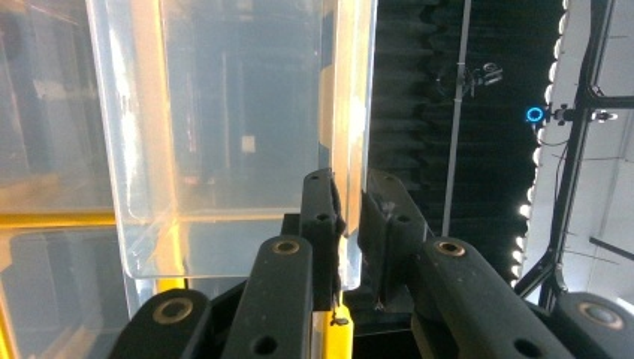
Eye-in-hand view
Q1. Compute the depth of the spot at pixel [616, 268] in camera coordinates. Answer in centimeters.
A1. 269.0

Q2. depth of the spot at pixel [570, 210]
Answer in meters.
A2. 1.356

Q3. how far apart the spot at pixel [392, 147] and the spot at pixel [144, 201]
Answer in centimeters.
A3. 220.8

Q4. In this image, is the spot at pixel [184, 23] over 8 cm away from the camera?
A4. yes

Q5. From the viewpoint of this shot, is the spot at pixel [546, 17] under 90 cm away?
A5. no

